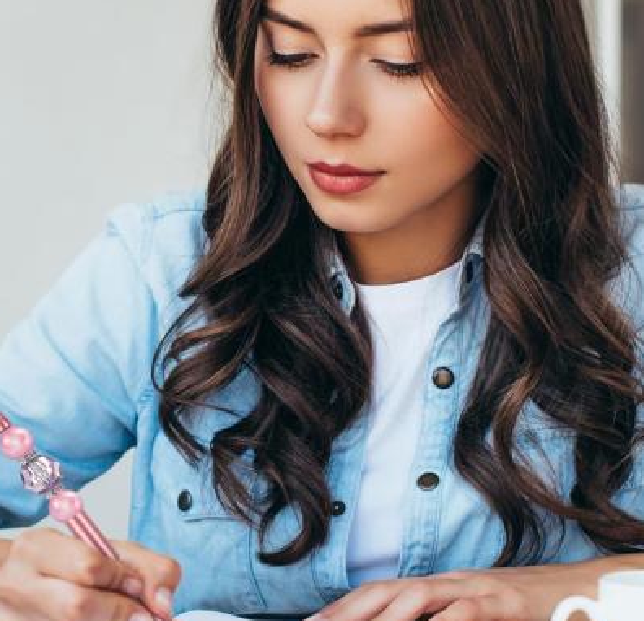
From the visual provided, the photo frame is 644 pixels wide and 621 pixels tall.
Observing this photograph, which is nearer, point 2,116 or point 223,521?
point 223,521

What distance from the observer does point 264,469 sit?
1514 mm

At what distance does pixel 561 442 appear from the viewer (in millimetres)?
1542

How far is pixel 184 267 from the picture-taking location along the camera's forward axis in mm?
1638

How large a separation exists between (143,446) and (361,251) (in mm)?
265

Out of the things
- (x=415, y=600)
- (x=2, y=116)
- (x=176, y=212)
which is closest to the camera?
(x=415, y=600)

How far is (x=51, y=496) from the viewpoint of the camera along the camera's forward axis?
3.58ft

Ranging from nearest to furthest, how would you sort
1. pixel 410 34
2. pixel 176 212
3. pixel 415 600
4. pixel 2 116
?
pixel 415 600 → pixel 410 34 → pixel 176 212 → pixel 2 116

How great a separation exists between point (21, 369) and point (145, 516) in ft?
0.57

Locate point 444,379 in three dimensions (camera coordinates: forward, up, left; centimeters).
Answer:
(155, -6, -11)

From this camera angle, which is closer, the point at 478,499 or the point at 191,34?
the point at 478,499

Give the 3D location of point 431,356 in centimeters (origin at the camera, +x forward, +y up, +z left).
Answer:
(158, -4, -10)

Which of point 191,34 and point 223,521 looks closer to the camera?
point 223,521

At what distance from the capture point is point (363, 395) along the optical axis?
1552 millimetres

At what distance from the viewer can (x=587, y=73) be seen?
157 cm

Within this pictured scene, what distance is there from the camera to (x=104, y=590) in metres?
1.09

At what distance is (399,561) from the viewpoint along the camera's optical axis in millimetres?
1526

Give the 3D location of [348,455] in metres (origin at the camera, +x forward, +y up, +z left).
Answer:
(1.54, -0.12, -0.02)

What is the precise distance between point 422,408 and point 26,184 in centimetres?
128

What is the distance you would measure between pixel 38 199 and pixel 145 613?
168cm

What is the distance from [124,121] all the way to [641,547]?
4.85 feet

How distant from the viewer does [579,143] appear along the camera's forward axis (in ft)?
5.23

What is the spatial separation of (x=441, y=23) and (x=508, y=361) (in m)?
0.31
